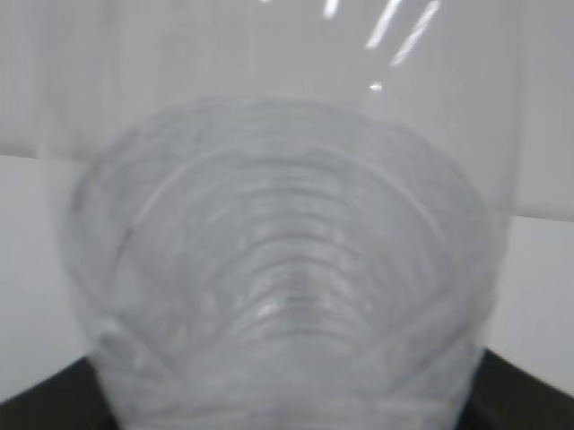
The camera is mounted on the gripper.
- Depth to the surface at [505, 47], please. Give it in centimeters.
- The camera is 36 cm from the surface at [505, 47].
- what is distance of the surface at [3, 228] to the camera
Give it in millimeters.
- 380 mm.
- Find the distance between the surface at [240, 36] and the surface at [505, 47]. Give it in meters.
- About 0.22 m.
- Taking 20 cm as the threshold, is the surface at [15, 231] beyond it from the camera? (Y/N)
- Y
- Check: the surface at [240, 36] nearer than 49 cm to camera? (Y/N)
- Y
